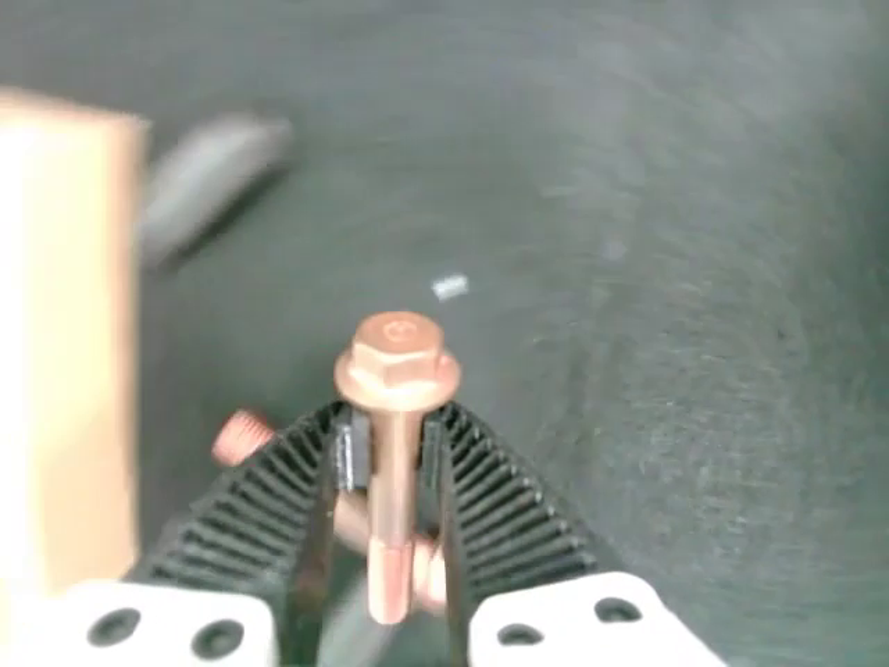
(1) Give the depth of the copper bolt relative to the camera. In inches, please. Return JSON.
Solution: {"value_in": 5}
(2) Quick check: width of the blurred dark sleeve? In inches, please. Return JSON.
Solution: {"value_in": 1}
